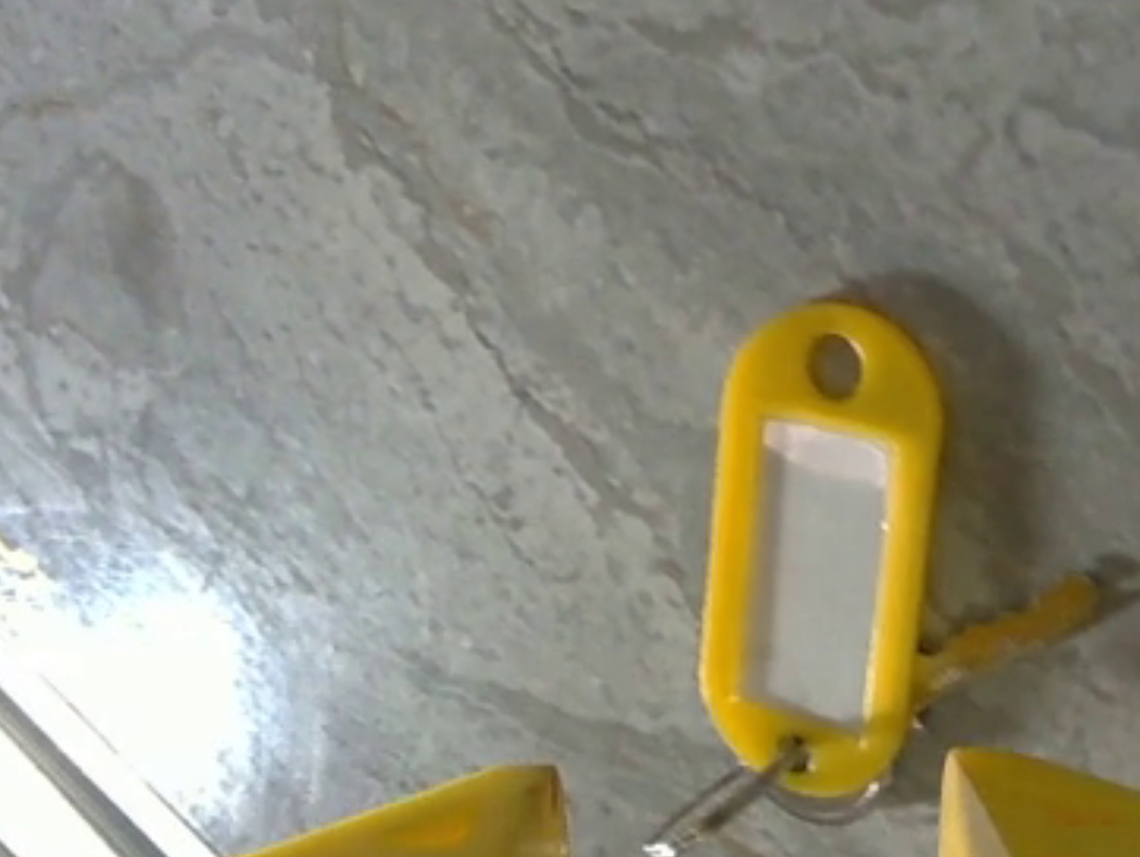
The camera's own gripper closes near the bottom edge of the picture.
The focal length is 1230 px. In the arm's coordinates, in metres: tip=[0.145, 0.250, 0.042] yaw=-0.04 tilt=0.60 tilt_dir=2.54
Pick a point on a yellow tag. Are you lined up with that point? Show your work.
Yellow tag: pixel (817, 556)
Where the gripper would land, going straight down: (887, 696)
Error right in the image ≈ -0.008 m
Error up in the image ≈ 0.013 m
Image right, in the arm's axes = (cos(yaw), sin(yaw)) = (cos(-0.04), sin(-0.04)) = (0.999, -0.040)
Image up, in the arm's axes = (-sin(yaw), cos(yaw)) = (0.040, 0.999)
Move = error right * image right + error up * image up = -0.008 * (0.999, -0.040) + 0.013 * (0.040, 0.999) = (-0.007, 0.013) m
Target = tip + move = (0.145, 0.250) + (-0.007, 0.013) = (0.138, 0.263) m
Length of the move = sqrt((-0.007)^2 + 0.013^2) = 0.015 m
Lined up (within 0.02 m)? 0.015 < 0.02, so yes
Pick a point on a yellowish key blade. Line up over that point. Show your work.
Yellowish key blade: pixel (1028, 615)
Where the gripper would land, going straight down: (887, 696)
Error right in the image ≈ 0.013 m
Error up in the image ≈ 0.009 m
Image right, in the arm's axes = (cos(yaw), sin(yaw)) = (cos(-0.04), sin(-0.04)) = (0.999, -0.040)
Image up, in the arm's axes = (-sin(yaw), cos(yaw)) = (0.040, 0.999)
Move = error right * image right + error up * image up = 0.013 * (0.999, -0.040) + 0.009 * (0.040, 0.999) = (0.013, 0.008) m
Target = tip + move = (0.145, 0.250) + (0.013, 0.008) = (0.158, 0.258) m
Length of the move = sqrt(0.013^2 + 0.008^2) = 0.015 m
Lined up before the move (within 0.02 m)? 0.015 < 0.02, so yes
